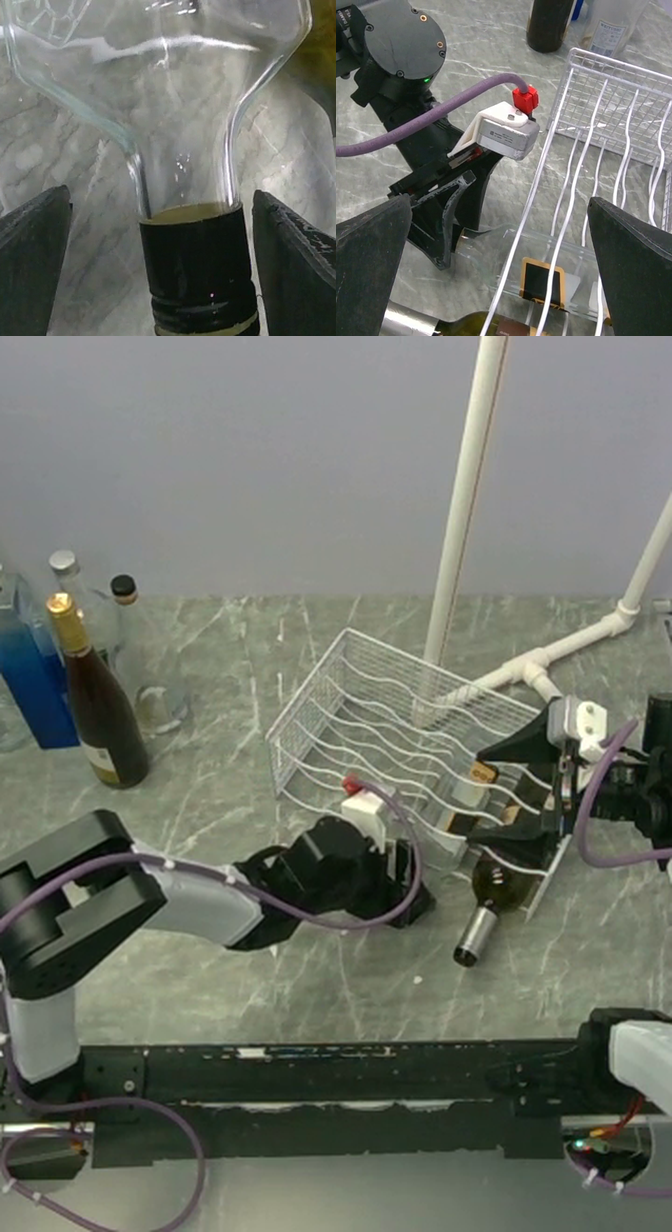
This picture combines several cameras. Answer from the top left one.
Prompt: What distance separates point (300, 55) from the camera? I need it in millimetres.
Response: About 163 mm.

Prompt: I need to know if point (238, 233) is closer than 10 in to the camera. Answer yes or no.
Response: Yes

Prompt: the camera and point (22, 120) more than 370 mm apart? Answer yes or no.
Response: No

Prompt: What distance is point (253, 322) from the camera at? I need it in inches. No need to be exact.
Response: Looks like 5 in.

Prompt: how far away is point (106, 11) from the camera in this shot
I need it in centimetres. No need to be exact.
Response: The depth is 10 cm.

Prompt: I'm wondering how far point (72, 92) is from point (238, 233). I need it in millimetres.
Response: Just about 55 mm.

